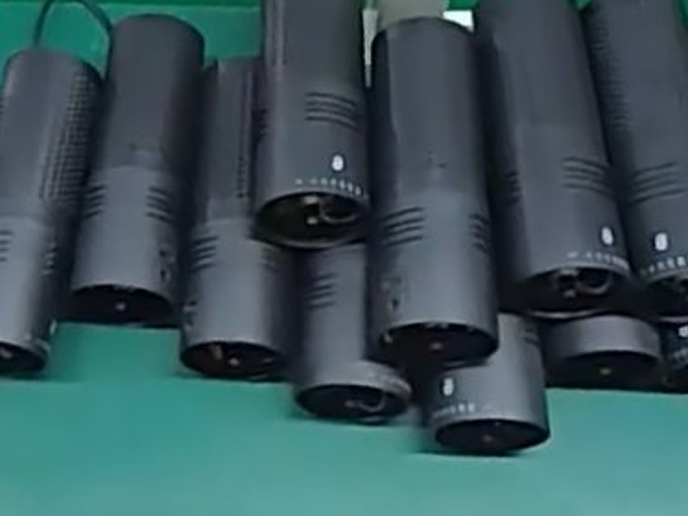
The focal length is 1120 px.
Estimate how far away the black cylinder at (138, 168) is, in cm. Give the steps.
Edges: (155, 13), (119, 324)
Actual span ≈ 16.7 cm
Span in the image = sqrt((155 - 119)^2 + (324 - 13)^2) = 313 px
Depth = focal length * actual span / span in the image = 1120 * 16.7 / 313 = 59.8 cm
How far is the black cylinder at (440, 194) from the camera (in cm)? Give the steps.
Edges: (431, 16), (431, 370)
Actual span ≈ 16.6 cm
Span in the image = 370 - 16 = 354 px
Depth = focal length * actual span / span in the image = 1120 * 16.6 / 354 = 52.5 cm
